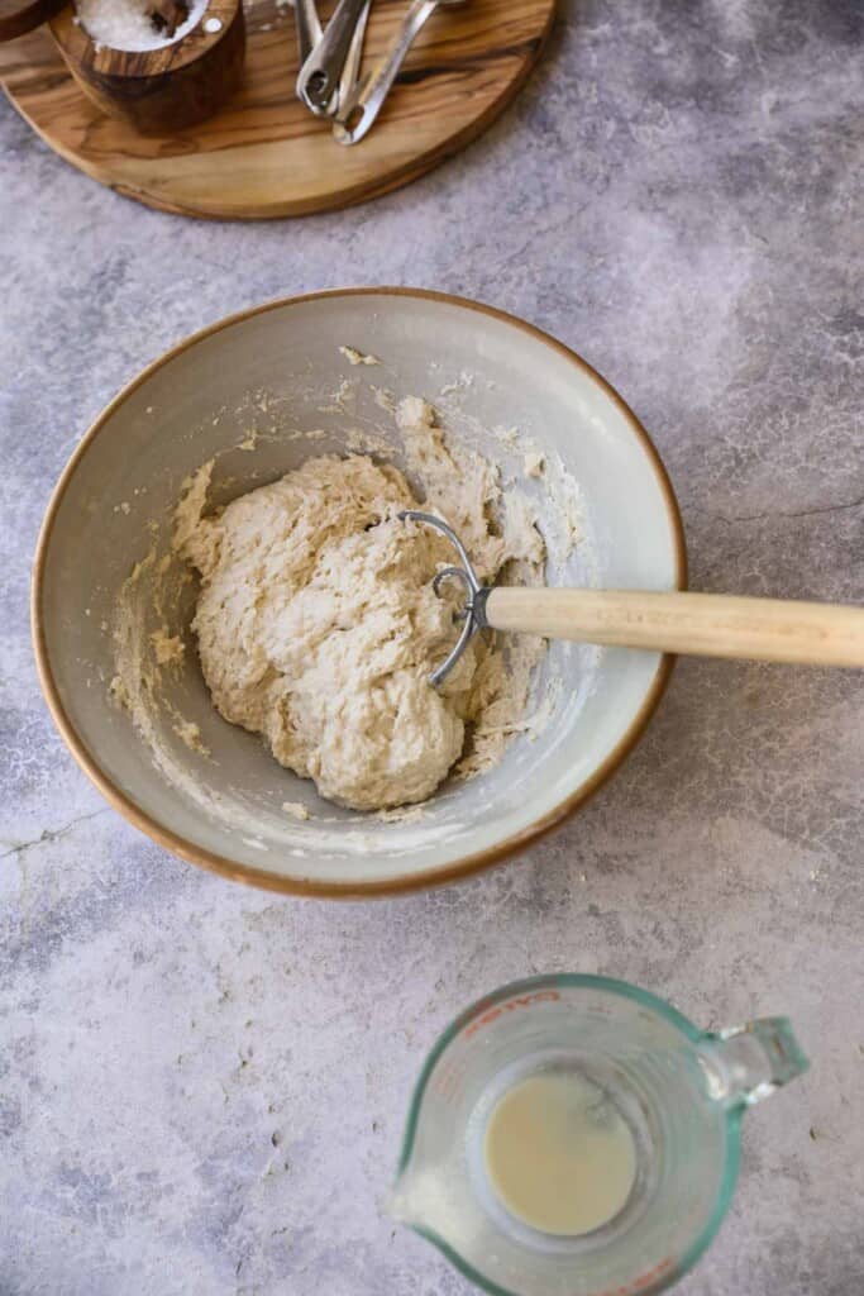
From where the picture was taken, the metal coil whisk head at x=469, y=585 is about 81 cm away.
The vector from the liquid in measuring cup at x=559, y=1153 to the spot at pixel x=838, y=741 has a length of 24 cm.
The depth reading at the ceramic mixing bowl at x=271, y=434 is 84 cm.
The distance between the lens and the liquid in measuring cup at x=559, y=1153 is 76 cm.
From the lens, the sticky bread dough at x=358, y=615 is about 80 cm away.
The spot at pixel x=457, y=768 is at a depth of 81 cm.
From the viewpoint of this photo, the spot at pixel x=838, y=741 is 85 cm away.
